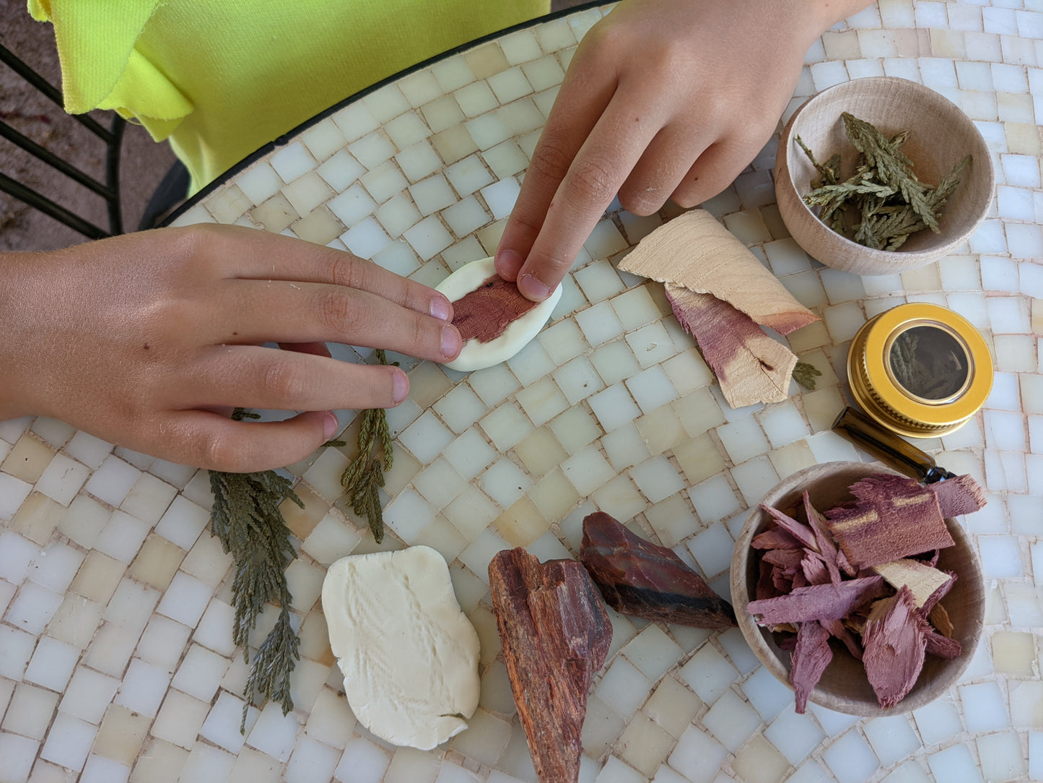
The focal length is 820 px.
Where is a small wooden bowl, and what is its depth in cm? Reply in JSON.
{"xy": [844, 665], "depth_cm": 25.5}
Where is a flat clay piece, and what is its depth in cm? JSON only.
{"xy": [402, 644], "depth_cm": 27.2}
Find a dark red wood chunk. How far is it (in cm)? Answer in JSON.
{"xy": [649, 578], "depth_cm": 26.4}
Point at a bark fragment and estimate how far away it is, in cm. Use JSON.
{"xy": [715, 269], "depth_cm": 30.7}
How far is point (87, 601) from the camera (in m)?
0.275
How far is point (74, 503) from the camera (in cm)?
28.4
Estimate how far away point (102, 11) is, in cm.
29.5
